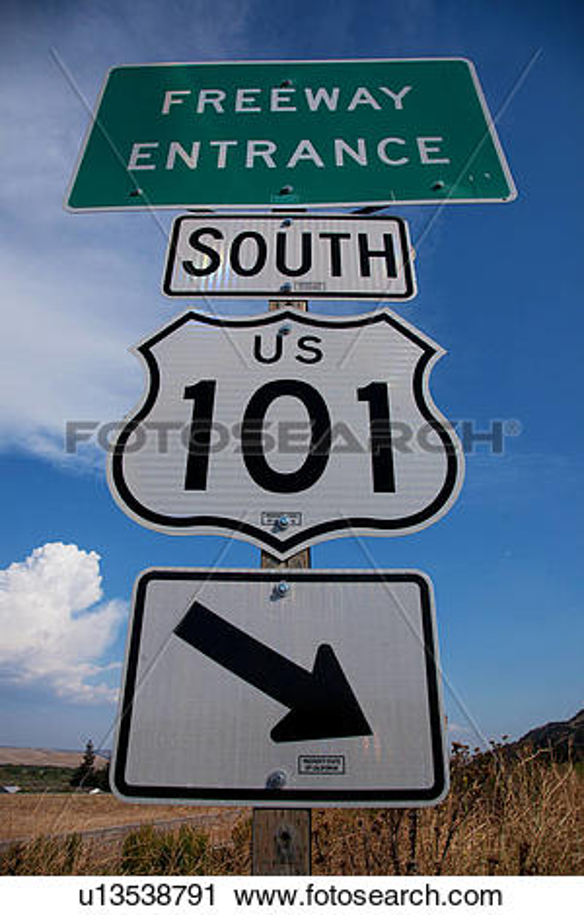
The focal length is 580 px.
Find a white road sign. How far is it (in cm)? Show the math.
Location: (285, 431)
Edges: (117, 439), (452, 431)
Span in pixels = √((452 − 117)² + (439 − 431)²) = 335 px
Real span ≈ 69.0 cm
Distance from the camera = focal length × real span / span in pixels = 580 × 69.0 / 335 = 119.5 cm
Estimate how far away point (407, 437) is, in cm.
117.7
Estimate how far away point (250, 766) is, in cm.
95.5
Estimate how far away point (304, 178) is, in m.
1.643
